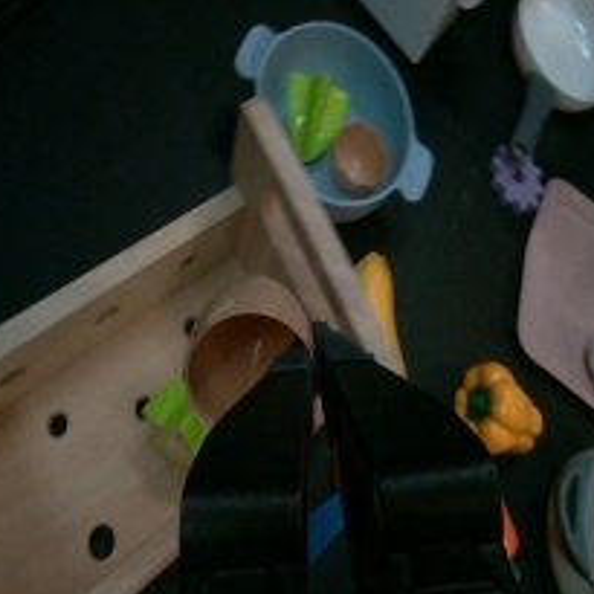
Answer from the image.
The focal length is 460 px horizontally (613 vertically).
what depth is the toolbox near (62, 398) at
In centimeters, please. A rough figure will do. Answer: The toolbox near (62, 398) sits about 33 cm away.
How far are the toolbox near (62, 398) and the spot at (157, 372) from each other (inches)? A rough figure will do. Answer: That's roughly 3 in.
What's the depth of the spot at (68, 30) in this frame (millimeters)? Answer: About 412 mm from the camera.
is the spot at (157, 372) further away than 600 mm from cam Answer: no
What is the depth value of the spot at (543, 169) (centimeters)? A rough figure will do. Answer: Looks like 49 cm.
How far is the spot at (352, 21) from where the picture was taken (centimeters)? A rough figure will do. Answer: Somewhere near 48 cm.
